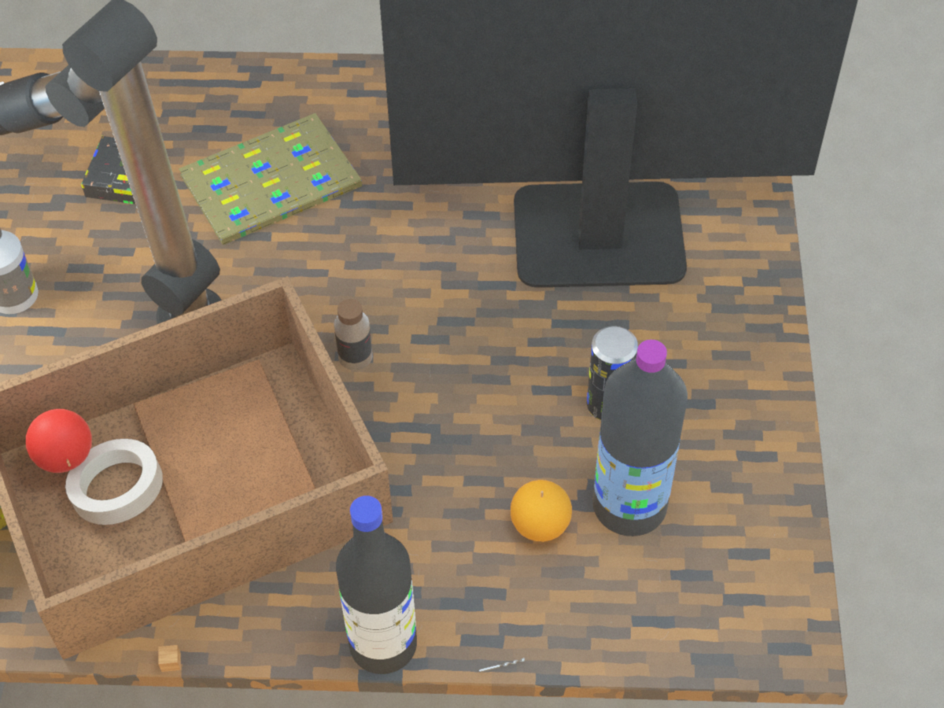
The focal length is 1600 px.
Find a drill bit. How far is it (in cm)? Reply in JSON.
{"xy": [499, 665], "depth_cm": 175.8}
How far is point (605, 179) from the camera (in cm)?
197.0
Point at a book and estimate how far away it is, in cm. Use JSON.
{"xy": [270, 178], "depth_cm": 215.5}
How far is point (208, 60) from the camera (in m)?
2.301
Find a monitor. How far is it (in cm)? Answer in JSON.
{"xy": [607, 113], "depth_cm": 187.4}
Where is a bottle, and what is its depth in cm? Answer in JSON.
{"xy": [352, 335], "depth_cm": 193.1}
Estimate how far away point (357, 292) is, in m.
2.059
